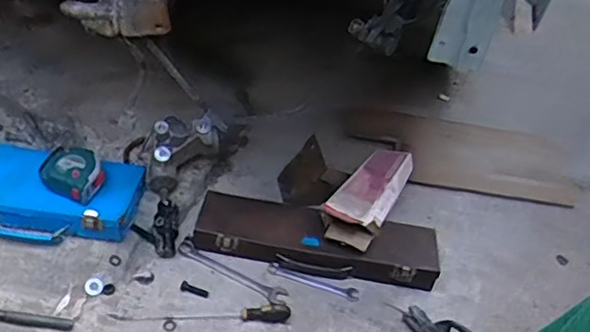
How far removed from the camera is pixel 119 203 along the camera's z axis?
3.204ft

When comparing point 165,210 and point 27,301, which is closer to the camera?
point 27,301

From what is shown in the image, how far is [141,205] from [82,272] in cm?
16.7

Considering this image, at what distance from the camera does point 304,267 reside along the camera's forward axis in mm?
1010

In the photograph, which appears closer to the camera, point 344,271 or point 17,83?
point 344,271

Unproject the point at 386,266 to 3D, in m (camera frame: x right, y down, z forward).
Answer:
(0.158, 0.173, 1.013)

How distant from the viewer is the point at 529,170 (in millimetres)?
1422

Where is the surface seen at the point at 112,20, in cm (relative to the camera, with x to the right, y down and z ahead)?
(-23.6, -18.9, 76.0)

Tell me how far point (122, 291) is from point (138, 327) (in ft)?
0.24

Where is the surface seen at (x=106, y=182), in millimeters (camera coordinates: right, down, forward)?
(-321, 28, 1000)

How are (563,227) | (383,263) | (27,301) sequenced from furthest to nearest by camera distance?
(563,227) > (383,263) > (27,301)

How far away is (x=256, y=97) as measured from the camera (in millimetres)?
1516

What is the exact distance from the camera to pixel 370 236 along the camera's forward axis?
3.303ft

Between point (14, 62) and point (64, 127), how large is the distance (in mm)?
322

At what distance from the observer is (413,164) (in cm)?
129.8

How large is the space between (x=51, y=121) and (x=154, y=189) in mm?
309

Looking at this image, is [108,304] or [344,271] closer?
[108,304]

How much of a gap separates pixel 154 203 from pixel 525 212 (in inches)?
31.13

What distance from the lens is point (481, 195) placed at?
130.5 centimetres

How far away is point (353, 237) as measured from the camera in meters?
1.00

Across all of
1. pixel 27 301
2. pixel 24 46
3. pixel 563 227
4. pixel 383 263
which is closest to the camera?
pixel 27 301

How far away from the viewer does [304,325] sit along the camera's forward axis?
0.93m

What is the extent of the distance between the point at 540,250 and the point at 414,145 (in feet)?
1.20
